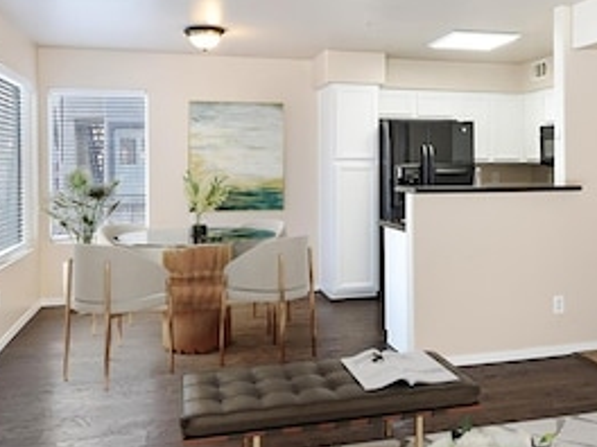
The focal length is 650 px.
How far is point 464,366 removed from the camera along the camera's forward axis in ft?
14.7

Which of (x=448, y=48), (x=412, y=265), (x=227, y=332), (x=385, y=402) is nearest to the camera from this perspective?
(x=385, y=402)

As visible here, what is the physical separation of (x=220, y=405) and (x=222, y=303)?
196 centimetres

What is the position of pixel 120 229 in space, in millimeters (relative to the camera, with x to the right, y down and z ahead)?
(-1468, 28, 5729)

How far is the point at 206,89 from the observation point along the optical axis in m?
6.72

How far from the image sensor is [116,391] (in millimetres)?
4182

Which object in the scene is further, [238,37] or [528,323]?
[238,37]

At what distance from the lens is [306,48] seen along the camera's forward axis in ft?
20.5

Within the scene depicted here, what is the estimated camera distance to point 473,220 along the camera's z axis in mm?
4454

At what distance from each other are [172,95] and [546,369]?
438 centimetres

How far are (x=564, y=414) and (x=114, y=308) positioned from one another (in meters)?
2.82

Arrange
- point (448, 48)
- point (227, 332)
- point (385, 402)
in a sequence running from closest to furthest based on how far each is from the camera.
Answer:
point (385, 402) → point (227, 332) → point (448, 48)

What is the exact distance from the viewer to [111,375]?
14.7 feet

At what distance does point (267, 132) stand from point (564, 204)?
3292mm

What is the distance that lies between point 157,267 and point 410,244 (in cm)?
170

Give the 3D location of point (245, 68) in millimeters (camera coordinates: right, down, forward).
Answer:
(-528, -1629, 6804)

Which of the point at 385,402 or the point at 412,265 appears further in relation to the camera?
the point at 412,265

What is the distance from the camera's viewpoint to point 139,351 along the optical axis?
5039mm

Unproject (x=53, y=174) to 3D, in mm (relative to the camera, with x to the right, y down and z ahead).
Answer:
(-2335, -494, 6588)

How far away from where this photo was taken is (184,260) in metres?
4.81

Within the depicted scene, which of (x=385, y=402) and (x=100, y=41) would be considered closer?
(x=385, y=402)

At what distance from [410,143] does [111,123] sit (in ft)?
9.74

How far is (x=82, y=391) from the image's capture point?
4193mm
